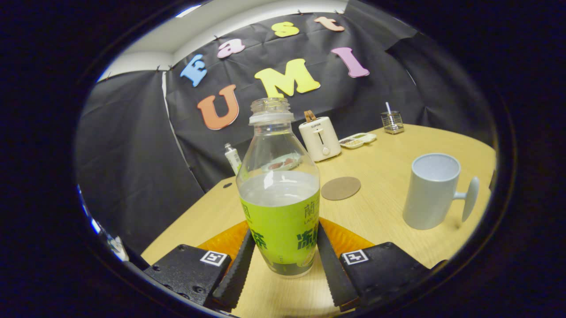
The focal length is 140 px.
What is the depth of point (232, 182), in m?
0.713
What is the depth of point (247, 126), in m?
0.780
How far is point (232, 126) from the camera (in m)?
0.782
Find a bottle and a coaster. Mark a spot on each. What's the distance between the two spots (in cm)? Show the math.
Bottle: pixel (277, 179), depth ≈ 8.5 cm
Coaster: pixel (341, 188), depth ≈ 29.7 cm
Difference across the image ≈ 13.8 cm
Depth difference = 29.7 - 8.5 = 21.2 cm
Total distance = √(difference across the image² + depth difference²) = √(13.8² + 21.2²) = 25.3 cm
